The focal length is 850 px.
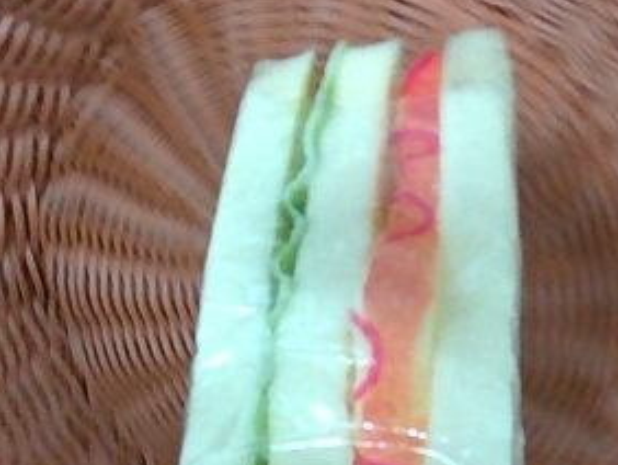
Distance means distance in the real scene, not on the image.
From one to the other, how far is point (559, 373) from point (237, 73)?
150 millimetres

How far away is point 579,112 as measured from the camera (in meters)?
0.26

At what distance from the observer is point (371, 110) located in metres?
0.15

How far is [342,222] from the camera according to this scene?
13.7 centimetres

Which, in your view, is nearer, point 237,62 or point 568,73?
point 568,73

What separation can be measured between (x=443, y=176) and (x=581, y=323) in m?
0.16

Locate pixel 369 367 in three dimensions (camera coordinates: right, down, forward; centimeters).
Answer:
(0.9, 2.0, 12.4)

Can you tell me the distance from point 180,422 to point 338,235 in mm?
214

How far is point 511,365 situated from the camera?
0.402ft

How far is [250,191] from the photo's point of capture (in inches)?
5.65

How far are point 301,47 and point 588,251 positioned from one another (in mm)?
115

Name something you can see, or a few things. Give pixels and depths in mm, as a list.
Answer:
- basket (44,216): 330 mm

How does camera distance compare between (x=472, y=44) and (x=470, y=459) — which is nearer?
(x=470, y=459)

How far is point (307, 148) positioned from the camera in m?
0.15

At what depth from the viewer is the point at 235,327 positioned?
0.13 m

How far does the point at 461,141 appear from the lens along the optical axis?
14.2 cm

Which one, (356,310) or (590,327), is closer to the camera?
(356,310)

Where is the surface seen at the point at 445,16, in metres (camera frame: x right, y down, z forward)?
(0.044, -0.067, 0.271)
